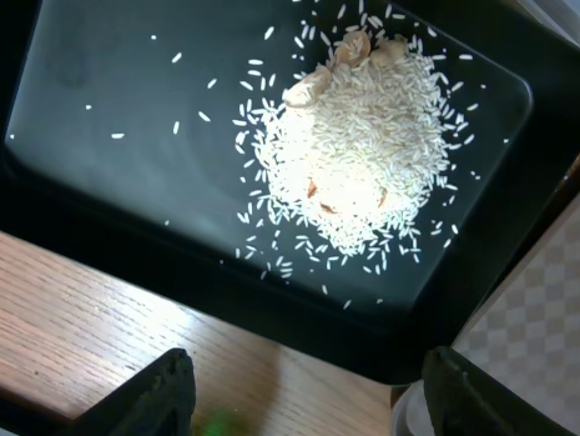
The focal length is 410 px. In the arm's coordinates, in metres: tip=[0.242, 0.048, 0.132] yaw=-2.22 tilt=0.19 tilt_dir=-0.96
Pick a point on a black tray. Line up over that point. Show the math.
Black tray: at (80, 191)
Going straight down, the gripper lands at: (290, 217)
Error right in the image ≈ -0.116 m
Error up in the image ≈ 0.015 m
Image right, in the arm's axes = (cos(yaw), sin(yaw)) = (cos(-2.22), sin(-2.22)) = (-0.605, -0.797)
Image up, in the arm's axes = (-sin(yaw), cos(yaw)) = (0.797, -0.605)
Move = error right × image right + error up × image up = -0.116 × (-0.605, -0.797) + 0.015 × (0.797, -0.605) = (0.082, 0.083) m
Goal = tip + move = (0.242, 0.048) + (0.082, 0.083) = (0.324, 0.131) m
Distance to move = √(0.082² + 0.083²) = 0.117 m
Lined up already (within 0.02 m)? 0.117 ≥ 0.02, so no
